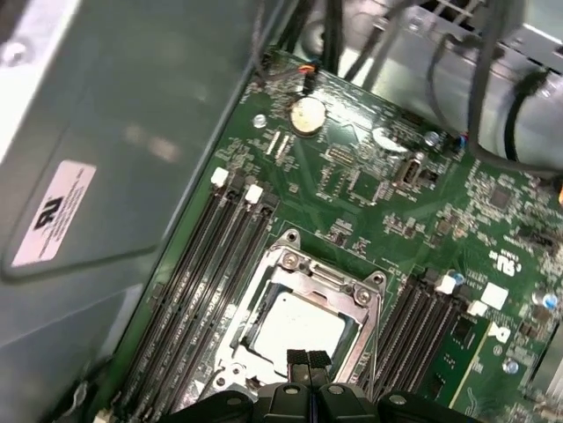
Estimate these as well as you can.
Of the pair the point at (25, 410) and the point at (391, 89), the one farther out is the point at (391, 89).
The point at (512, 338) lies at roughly 20.2 cm from the camera.
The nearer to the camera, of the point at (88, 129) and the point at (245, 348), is the point at (88, 129).
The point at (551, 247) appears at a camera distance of 19.3 cm.
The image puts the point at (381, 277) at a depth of 20.2 cm.
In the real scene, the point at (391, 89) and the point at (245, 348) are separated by 17.9 cm, point to point.
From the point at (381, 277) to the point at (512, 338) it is 8.6 cm.
